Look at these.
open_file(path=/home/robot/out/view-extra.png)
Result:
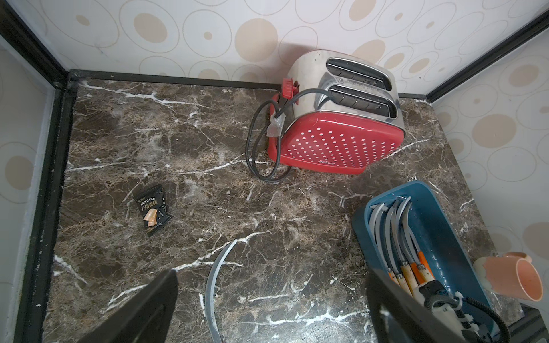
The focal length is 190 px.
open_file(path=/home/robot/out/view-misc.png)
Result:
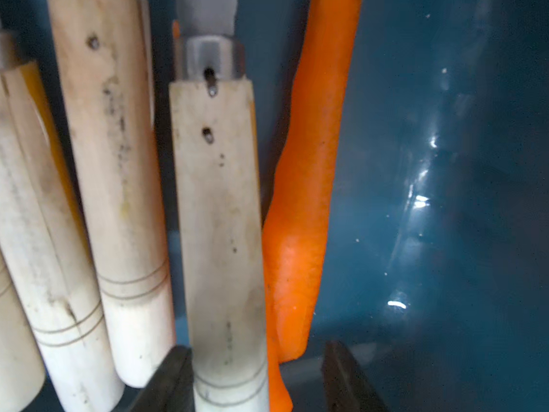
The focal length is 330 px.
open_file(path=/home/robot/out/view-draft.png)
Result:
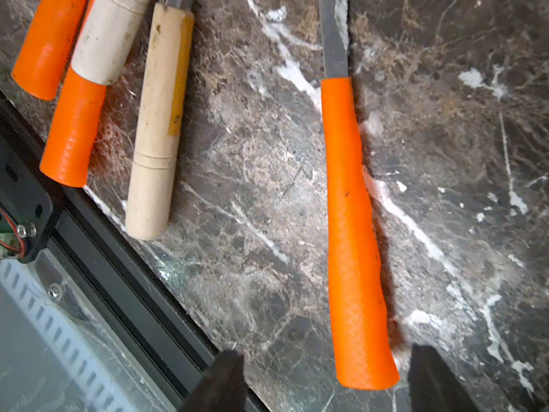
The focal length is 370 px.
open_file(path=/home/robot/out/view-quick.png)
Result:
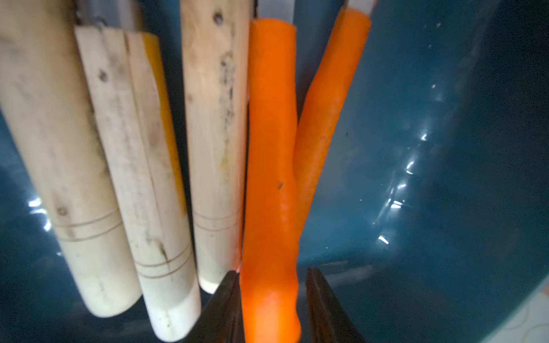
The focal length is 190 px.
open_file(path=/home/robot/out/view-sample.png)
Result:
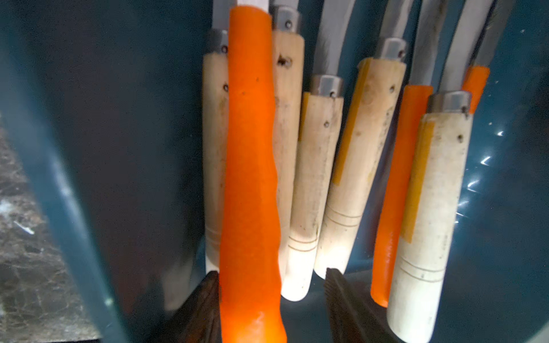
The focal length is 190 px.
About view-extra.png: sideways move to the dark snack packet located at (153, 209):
22 centimeters to the left
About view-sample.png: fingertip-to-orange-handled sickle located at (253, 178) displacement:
1 centimeter to the left; 5 centimeters up; 0 centimeters forward
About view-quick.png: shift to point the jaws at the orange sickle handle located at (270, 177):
0 centimeters to the left; 5 centimeters up
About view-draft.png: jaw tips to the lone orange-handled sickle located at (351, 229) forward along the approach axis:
9 centimeters
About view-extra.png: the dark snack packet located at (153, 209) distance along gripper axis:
23 centimeters
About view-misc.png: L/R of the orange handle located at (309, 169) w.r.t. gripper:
Right
